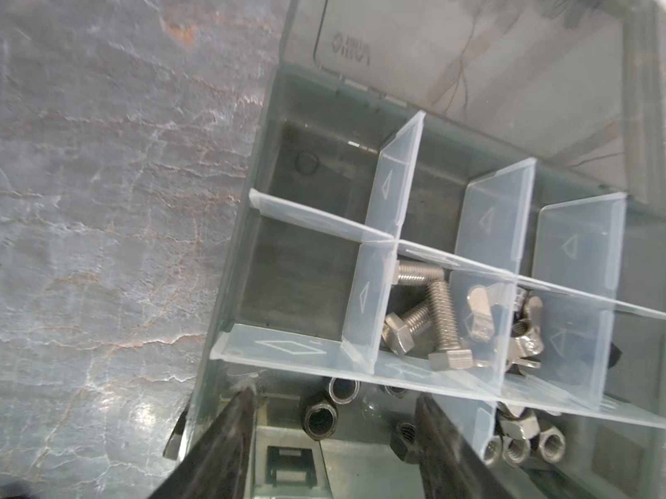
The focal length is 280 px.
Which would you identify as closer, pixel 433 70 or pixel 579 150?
pixel 433 70

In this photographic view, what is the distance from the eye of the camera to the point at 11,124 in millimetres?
150

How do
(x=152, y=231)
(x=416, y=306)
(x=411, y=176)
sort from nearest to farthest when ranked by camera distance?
(x=411, y=176) < (x=152, y=231) < (x=416, y=306)

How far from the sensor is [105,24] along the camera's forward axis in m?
0.160

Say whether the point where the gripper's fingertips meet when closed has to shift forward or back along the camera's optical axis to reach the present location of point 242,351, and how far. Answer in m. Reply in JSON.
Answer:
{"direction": "forward", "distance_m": 0.030}

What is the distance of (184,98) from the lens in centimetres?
16.9

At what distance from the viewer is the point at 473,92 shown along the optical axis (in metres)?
0.214

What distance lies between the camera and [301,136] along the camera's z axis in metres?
0.181

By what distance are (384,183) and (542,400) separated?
5.85 inches

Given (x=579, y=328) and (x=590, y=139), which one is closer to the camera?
(x=579, y=328)

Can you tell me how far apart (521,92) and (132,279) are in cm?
30.8

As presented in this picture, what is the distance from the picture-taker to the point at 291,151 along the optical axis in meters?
0.180

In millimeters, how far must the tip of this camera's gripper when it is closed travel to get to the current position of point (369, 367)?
42

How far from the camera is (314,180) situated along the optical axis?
0.183 m

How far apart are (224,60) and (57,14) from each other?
3.48 inches

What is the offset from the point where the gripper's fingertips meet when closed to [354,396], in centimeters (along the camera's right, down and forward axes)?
(1.5, 4.0, 8.8)

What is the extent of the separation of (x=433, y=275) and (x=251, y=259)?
118mm

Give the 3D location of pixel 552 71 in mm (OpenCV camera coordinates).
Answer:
(186, -141, 233)

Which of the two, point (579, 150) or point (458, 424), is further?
point (579, 150)

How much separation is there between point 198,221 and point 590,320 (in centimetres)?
25.1

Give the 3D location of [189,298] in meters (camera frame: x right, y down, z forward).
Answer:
(-0.086, 0.027, 0.167)

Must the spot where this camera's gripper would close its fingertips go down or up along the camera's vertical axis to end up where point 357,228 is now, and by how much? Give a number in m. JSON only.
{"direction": "up", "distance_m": 0.059}

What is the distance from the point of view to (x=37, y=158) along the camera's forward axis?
152 mm

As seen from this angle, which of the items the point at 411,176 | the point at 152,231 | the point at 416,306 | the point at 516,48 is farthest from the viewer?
the point at 516,48

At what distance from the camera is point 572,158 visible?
9.29 inches

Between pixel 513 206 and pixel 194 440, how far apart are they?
0.200 meters

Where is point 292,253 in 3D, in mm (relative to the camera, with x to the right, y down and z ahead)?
(-25, 2, 179)
